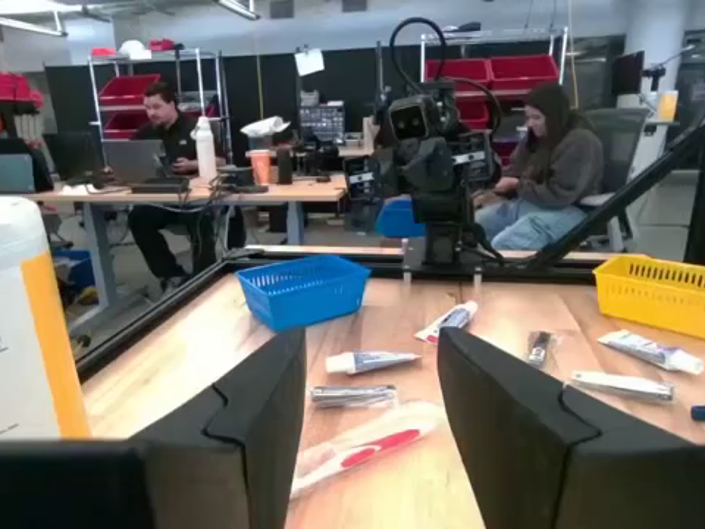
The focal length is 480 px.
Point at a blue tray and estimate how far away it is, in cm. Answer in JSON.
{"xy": [303, 291], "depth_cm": 58.3}
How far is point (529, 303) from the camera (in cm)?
64.9
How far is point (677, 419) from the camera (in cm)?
39.7
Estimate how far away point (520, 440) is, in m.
0.069
